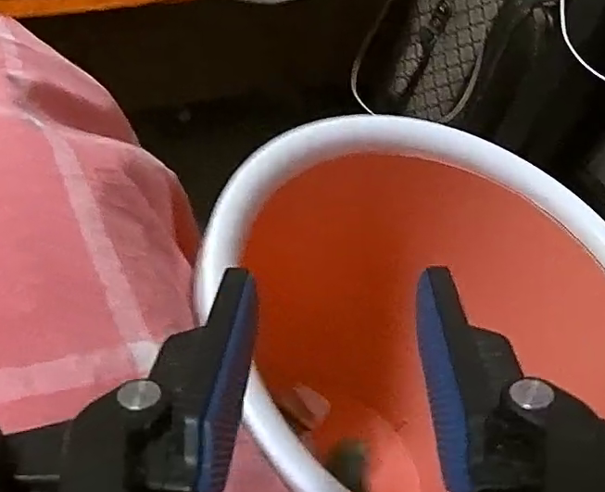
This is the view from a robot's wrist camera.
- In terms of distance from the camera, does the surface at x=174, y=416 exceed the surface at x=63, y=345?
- no
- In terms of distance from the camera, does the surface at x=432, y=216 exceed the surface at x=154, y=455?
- yes
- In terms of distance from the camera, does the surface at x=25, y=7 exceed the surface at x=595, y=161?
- no
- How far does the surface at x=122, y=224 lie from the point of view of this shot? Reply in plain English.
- 18.9cm, roughly.
